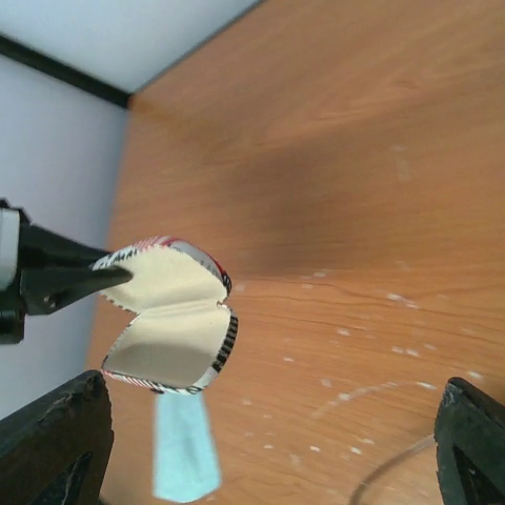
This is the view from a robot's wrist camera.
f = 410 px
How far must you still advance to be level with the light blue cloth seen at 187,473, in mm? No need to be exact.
222
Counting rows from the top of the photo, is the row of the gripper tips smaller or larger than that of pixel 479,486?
smaller
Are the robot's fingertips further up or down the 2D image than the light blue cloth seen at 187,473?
up
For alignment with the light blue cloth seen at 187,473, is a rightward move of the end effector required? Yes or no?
no
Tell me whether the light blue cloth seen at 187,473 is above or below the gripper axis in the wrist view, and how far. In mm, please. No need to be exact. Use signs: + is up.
-367
